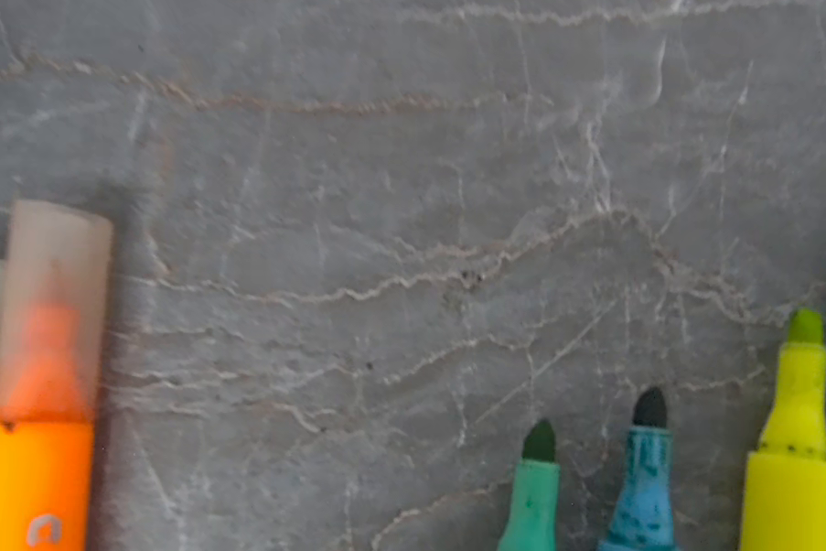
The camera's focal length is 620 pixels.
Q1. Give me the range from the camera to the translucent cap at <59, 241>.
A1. 10.7 cm

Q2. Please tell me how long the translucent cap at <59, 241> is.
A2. 3.5 cm

